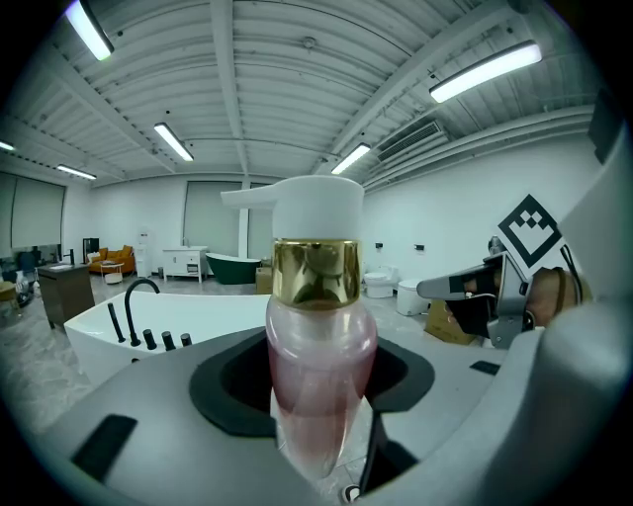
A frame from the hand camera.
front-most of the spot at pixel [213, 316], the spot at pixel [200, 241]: The spot at pixel [213, 316].
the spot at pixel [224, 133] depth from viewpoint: 1.94 meters.
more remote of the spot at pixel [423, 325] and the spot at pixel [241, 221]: The spot at pixel [241, 221].
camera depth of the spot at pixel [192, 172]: 2.83 meters.
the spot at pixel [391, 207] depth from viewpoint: 3.15 meters.
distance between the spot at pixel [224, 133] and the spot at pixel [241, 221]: 2.09 meters.
